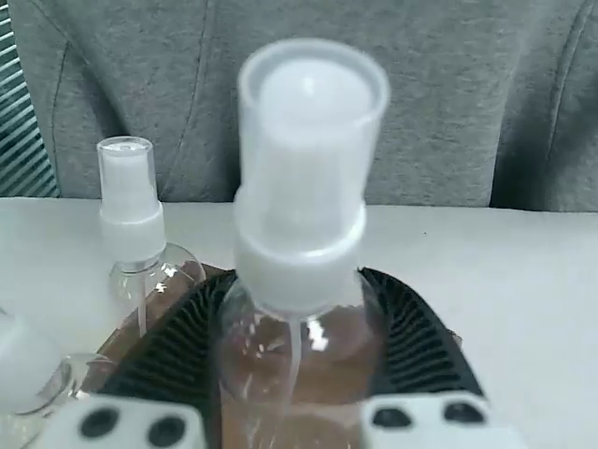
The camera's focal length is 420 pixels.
From where this photo was taken, how far away is the spot at (57,302)? Answer in centimeters. A rough figure will do. Don't use digits.
thirty centimetres
What is the depth value of the spot at (568,390)? Answer in centimeters. A rough figure will do. Don't use digits.
twenty-three centimetres
The spot at (89,180) closer than the spot at (42,309)?
nope
Depth reading at the spot at (65,267)? Answer in centimeters. A rough figure will do. Don't use digits.
thirty-three centimetres
